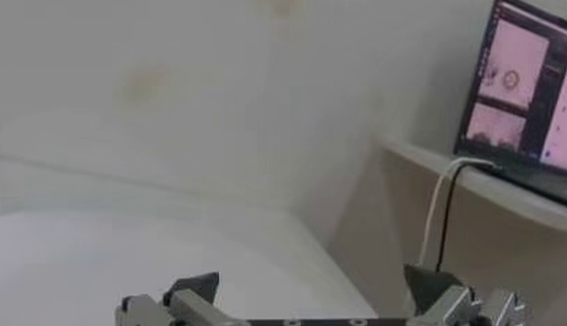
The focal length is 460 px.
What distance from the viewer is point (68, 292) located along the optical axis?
35.4 centimetres

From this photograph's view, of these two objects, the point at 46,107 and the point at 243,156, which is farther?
the point at 243,156

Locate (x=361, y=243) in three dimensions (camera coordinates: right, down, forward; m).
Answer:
(0.143, 0.148, 0.835)

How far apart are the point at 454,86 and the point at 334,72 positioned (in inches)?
9.27

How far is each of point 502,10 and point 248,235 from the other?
536mm

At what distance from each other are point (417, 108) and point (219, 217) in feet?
1.329

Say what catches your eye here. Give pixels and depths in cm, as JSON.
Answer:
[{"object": "laptop", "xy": [553, 89], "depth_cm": 78.7}]

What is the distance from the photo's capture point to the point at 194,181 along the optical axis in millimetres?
718

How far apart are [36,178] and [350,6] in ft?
1.713

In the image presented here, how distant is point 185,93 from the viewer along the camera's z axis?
68.9 centimetres

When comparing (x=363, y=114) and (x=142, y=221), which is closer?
(x=142, y=221)

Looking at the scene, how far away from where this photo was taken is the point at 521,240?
0.945 meters

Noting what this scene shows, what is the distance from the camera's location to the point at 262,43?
2.318 feet

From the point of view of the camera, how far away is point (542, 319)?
40.06 inches

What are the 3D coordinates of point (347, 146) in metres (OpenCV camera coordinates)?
(0.110, -0.028, 0.785)

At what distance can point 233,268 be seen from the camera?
463mm

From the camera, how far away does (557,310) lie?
1026mm

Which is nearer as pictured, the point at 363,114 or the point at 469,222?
the point at 363,114
